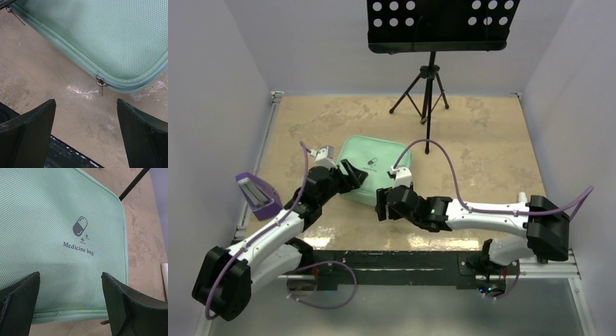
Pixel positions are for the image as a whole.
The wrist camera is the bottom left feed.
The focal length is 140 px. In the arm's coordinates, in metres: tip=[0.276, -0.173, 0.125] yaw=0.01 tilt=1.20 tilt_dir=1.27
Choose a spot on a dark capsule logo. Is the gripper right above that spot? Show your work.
Dark capsule logo: at (80, 226)
Going straight down, the gripper lands at: (60, 276)
Error right in the picture ~ 0.029 m
Error up in the picture ~ 0.073 m
Picture right, in the arm's axes = (cos(yaw), sin(yaw)) = (cos(0.01), sin(0.01)) = (1.000, 0.010)
Picture up, in the arm's axes = (-sin(yaw), cos(yaw)) = (-0.010, 1.000)
Move = error right * picture right + error up * picture up = 0.029 * (1.000, 0.010) + 0.073 * (-0.010, 1.000) = (0.028, 0.073) m
Target = tip + move = (0.276, -0.173) + (0.028, 0.073) = (0.304, -0.100) m
Distance to move = sqrt(0.028**2 + 0.073**2) = 0.078 m
Lined up (within 0.02 m)? 0.078 >= 0.02, so no
